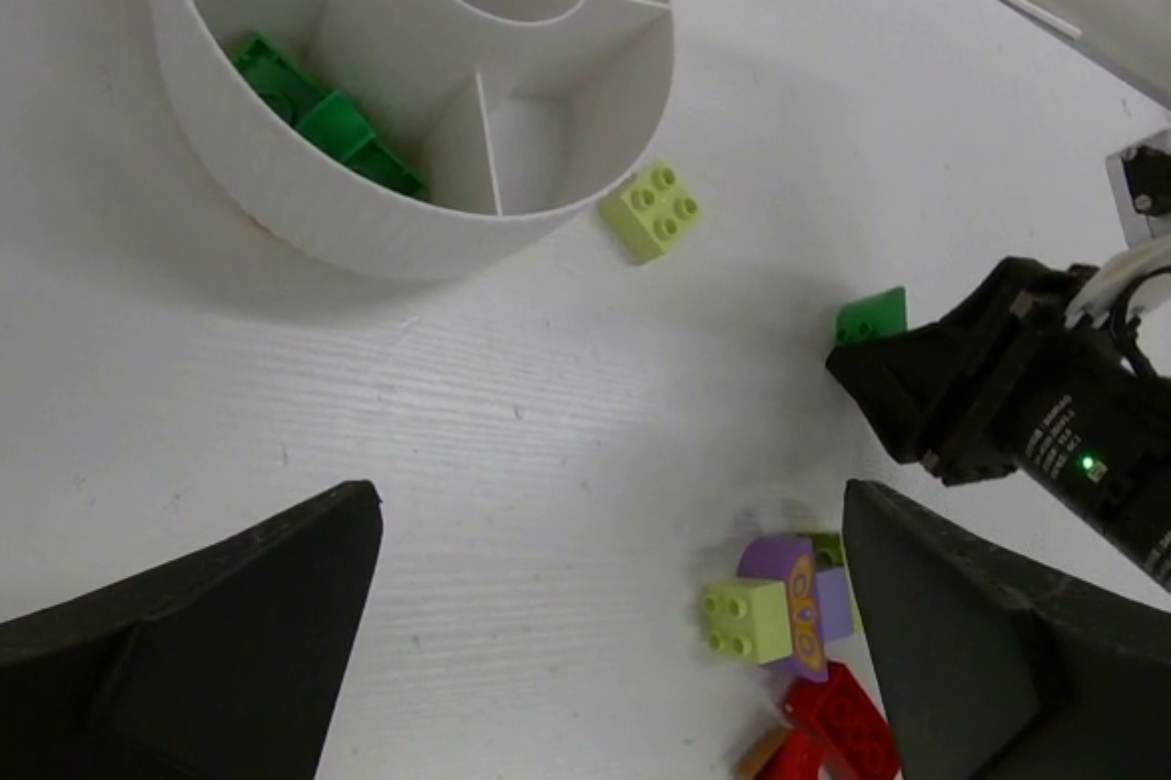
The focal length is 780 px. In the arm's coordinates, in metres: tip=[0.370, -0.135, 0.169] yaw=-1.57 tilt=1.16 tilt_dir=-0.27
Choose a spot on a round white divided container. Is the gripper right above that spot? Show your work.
Round white divided container: pixel (503, 50)
Going straight down, the gripper lands at: (387, 530)
Error right in the image ≈ -0.005 m (as if seen from straight overhead; perspective puts the point's pixel right of the landing spot)
Error up in the image ≈ 0.123 m
Image right, in the arm's axes = (cos(yaw), sin(yaw)) = (cos(-1.57), sin(-1.57)) = (0.001, -1.000)
Image up, in the arm's axes = (-sin(yaw), cos(yaw)) = (1.000, 0.001)
Move = error right × image right + error up × image up = -0.005 × (0.001, -1.000) + 0.123 × (1.000, 0.001) = (0.123, 0.005) m
Goal = tip + move = (0.370, -0.135) + (0.123, 0.005) = (0.493, -0.130) m
Distance to move = √(0.123² + 0.005²) = 0.123 m
Lined up (within 0.02 m)? 0.123 ≥ 0.02, so no
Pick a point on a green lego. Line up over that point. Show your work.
Green lego: pixel (655, 210)
Going straight down, the gripper lands at: (387, 530)
Error right in the image ≈ 0.102 m
Error up in the image ≈ 0.139 m
Image right, in the arm's axes = (cos(yaw), sin(yaw)) = (cos(-1.57), sin(-1.57)) = (0.001, -1.000)
Image up, in the arm's axes = (-sin(yaw), cos(yaw)) = (1.000, 0.001)
Move = error right × image right + error up × image up = 0.102 × (0.001, -1.000) + 0.139 × (1.000, 0.001) = (0.139, -0.102) m
Goal = tip + move = (0.370, -0.135) + (0.139, -0.102) = (0.509, -0.237) m
Distance to move = √(0.139² + (-0.102)²) = 0.172 m
Already lined up (within 0.02 m)? 0.172 ≥ 0.02, so no
